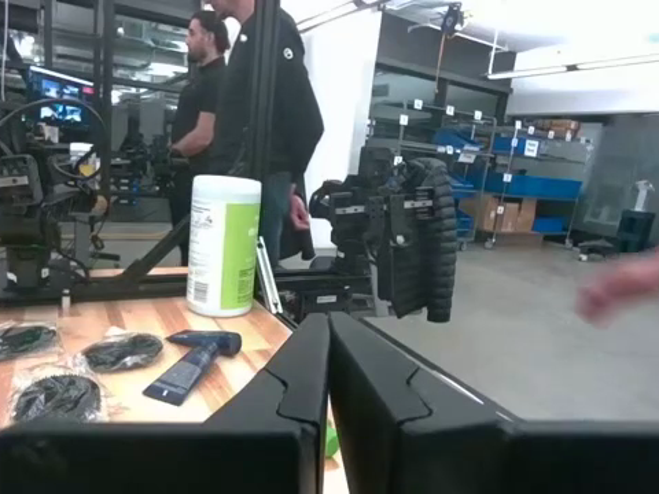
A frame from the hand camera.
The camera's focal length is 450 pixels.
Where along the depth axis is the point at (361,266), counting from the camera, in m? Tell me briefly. From the lens, the point at (361,266) is about 0.940 meters away.
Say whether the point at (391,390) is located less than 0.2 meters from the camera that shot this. Yes
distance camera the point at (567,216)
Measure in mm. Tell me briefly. Relative to the camera, the point at (567,216) sits at a depth of 5553 millimeters.
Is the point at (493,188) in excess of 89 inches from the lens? Yes
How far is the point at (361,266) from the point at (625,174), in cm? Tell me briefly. distance from the point at (361,266) to the point at (625,174) is roughly 533.3 centimeters
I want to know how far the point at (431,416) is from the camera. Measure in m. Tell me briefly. The estimated depth of the point at (431,416) from the camera is 0.061 meters.
